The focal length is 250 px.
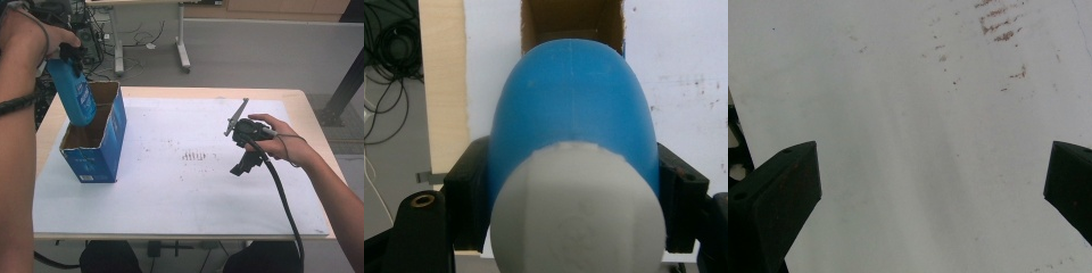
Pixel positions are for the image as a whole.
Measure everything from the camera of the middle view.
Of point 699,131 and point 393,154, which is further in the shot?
point 393,154

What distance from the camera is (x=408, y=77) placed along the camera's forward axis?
3.619ft

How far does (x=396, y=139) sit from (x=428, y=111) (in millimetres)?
855

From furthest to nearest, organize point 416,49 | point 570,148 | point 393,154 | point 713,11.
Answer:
point 393,154 > point 416,49 > point 713,11 > point 570,148

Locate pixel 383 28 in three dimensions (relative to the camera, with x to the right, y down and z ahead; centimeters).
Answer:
(-71.6, -48.0, 106.3)

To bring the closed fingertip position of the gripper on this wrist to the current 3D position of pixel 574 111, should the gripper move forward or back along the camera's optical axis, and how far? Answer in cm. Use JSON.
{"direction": "back", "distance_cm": 4.9}

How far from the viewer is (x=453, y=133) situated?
1.467 ft

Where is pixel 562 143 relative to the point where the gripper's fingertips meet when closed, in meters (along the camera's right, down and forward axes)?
(-0.002, -0.006, -0.051)

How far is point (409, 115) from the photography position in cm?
112.7

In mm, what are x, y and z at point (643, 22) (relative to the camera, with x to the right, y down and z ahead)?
(151, -178, 387)

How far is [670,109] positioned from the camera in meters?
0.394

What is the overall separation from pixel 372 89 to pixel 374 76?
0.060 meters

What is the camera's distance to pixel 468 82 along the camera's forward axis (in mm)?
424

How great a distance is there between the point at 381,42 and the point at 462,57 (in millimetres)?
917

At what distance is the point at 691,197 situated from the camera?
0.231ft

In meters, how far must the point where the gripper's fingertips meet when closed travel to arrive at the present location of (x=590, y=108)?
0.051

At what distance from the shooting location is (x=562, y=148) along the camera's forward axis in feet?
0.204

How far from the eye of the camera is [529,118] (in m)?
0.068

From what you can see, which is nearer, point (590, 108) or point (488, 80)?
point (590, 108)

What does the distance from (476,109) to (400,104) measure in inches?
35.38

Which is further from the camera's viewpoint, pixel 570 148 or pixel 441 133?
pixel 441 133

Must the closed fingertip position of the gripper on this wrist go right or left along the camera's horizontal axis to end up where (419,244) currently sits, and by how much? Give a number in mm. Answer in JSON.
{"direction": "left", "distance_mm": 34}

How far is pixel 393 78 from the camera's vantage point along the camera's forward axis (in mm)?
1111

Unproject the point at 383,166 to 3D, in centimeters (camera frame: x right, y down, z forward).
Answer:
(-78.2, 14.5, 116.3)

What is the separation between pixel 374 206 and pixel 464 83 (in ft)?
3.681

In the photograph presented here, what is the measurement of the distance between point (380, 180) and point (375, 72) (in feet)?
1.690

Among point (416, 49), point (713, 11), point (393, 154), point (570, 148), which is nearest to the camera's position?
point (570, 148)
